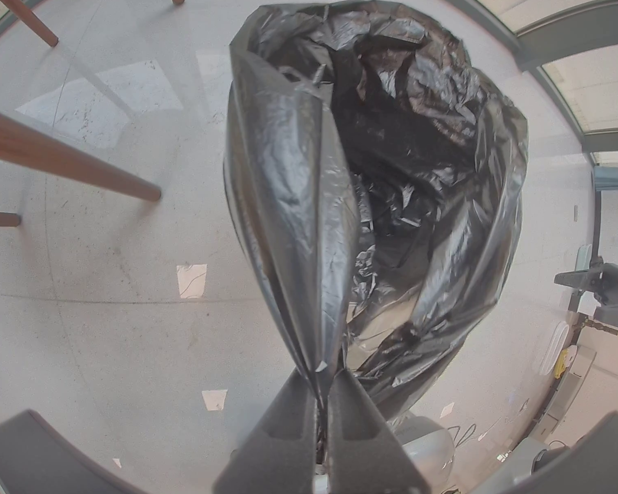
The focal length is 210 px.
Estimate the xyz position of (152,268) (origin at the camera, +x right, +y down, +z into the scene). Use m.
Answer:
(-0.269, 0.036, 0.313)

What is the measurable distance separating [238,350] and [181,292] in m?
0.15

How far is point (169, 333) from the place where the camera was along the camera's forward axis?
0.33 m

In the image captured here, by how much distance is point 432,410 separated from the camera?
0.56 metres

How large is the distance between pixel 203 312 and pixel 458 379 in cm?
83.6

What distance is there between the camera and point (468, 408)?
65.1 cm

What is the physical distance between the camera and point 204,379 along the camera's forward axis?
35.4cm

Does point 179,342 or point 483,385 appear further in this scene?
point 483,385

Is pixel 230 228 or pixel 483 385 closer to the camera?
pixel 230 228

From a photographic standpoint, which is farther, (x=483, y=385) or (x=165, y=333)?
(x=483, y=385)

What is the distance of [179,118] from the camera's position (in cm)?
29.6

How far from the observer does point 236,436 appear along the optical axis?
37.8 centimetres

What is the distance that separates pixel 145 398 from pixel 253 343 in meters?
0.29

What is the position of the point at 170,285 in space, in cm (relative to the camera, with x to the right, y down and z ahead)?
(-23.9, 6.5, 32.5)

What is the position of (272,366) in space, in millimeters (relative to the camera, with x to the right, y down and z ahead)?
(-74, 240, 391)

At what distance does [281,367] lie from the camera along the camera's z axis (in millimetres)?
396

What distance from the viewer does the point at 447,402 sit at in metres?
0.58

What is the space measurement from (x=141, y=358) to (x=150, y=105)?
46.9cm

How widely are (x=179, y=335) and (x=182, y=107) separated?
0.41m

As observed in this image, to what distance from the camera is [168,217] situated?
313 millimetres

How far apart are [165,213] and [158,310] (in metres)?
0.17
